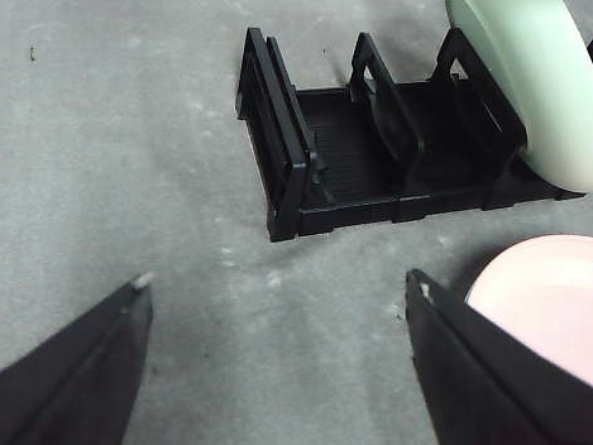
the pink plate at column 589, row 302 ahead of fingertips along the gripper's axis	20.8 cm.
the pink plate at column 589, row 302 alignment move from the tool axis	19.7 cm right, 14.9 cm down.
